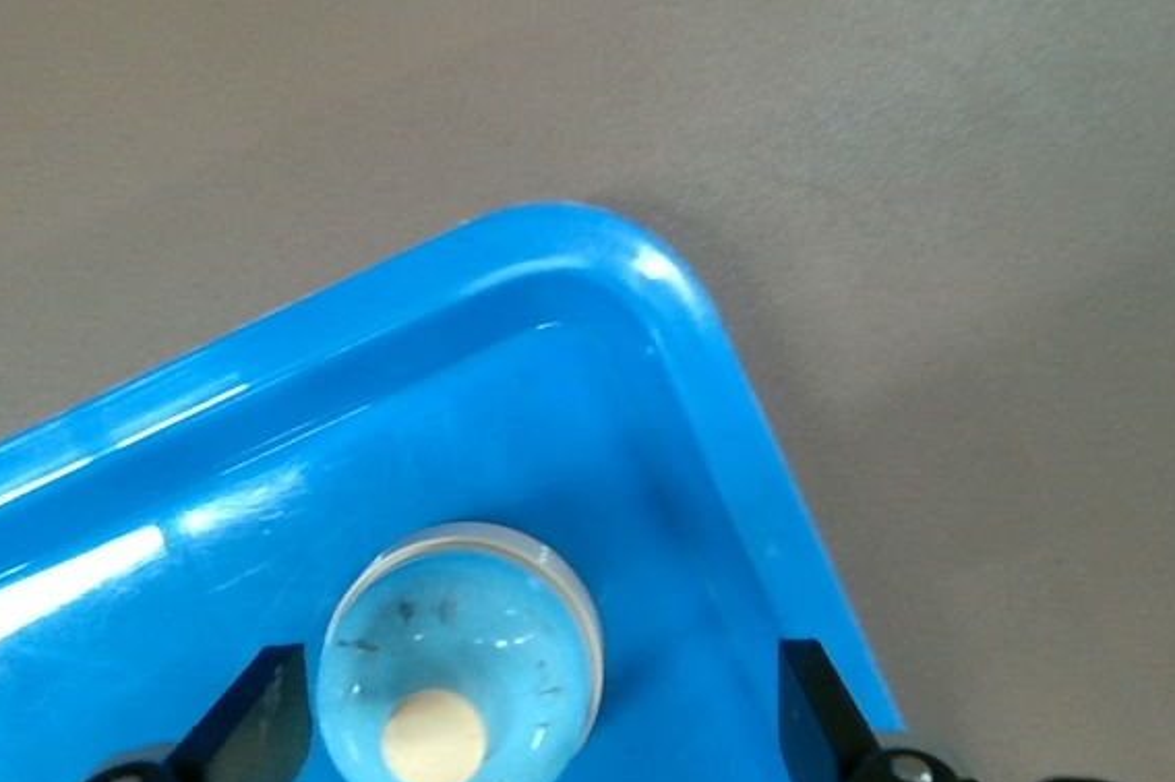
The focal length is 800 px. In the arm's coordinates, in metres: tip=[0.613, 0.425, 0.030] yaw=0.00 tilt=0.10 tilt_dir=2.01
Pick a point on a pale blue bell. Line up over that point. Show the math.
Pale blue bell: pixel (460, 677)
Spot straight below the gripper: (541, 656)
Error right in the picture ≈ -0.015 m
Error up in the picture ≈ -0.001 m
Picture right, in the arm's axes = (cos(yaw), sin(yaw)) = (cos(0.00), sin(0.00)) = (1.000, 0.000)
Picture up, in the arm's axes = (-sin(yaw), cos(yaw)) = (0.000, 1.000)
Move = error right · picture right + error up · picture up = -0.015 · (1.000, 0.000) + (-0.001) · (0.000, 1.000) = (-0.015, -0.001) m
Target = tip + move = (0.613, 0.425) + (-0.015, -0.001) = (0.598, 0.424) m
Distance to move = √((-0.015)² + (-0.001)²) = 0.015 m
Lined up before the move (within 0.02 m)? 0.015 < 0.02, so yes
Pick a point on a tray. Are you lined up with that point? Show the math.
Tray: pixel (178, 466)
Spot straight below the gripper: (541, 656)
Error right in the picture ≈ -0.083 m
Error up in the picture ≈ 0.038 m
Picture right, in the arm's axes = (cos(yaw), sin(yaw)) = (cos(0.00), sin(0.00)) = (1.000, 0.000)
Picture up, in the arm's axes = (-sin(yaw), cos(yaw)) = (0.000, 1.000)
Move = error right · picture right + error up · picture up = -0.083 · (1.000, 0.000) + 0.038 · (0.000, 1.000) = (-0.083, 0.038) m
Target = tip + move = (0.613, 0.425) + (-0.083, 0.038) = (0.530, 0.463) m
Distance to move = √((-0.083)² + 0.038²) = 0.091 m
Lined up (within 0.02 m)? 0.091 ≥ 0.02, so no
